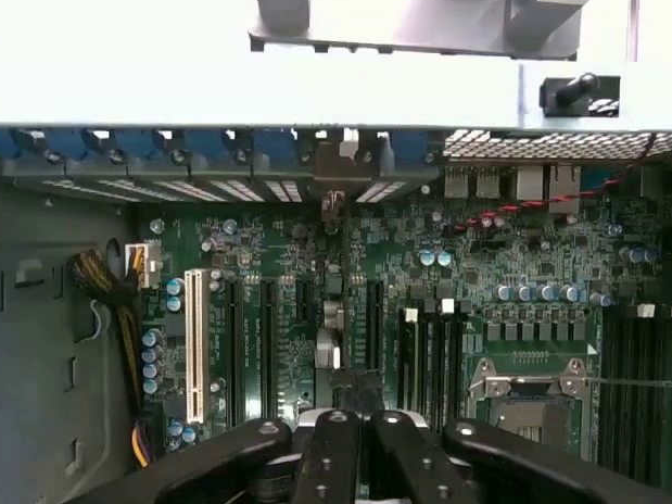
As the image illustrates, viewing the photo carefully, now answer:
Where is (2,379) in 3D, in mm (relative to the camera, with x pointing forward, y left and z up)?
(147, 118, -45)

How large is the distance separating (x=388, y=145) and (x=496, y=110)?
0.043 meters

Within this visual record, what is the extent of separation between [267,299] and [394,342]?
7.9 cm

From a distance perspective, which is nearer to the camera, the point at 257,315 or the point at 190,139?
the point at 190,139

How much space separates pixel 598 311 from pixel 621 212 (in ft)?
0.201

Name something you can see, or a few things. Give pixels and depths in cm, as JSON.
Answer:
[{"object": "case wall", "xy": [332, 96], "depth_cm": 10.0}]

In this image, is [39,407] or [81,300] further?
[81,300]

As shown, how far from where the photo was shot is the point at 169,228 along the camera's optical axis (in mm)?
245

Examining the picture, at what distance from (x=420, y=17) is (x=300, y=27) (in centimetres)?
7.5

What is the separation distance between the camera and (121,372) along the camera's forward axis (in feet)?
0.773

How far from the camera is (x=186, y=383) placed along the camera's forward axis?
0.779 ft

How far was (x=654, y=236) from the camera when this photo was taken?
0.852 feet

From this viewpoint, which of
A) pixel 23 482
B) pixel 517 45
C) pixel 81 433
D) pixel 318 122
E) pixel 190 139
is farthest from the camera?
pixel 517 45

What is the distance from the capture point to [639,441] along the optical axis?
26.1cm

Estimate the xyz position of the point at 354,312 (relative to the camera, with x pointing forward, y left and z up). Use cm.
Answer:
(25.0, -1.1, -3.5)

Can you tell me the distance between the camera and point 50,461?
0.573 feet

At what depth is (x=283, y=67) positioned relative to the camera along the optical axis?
0.325ft

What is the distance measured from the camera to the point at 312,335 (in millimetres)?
251
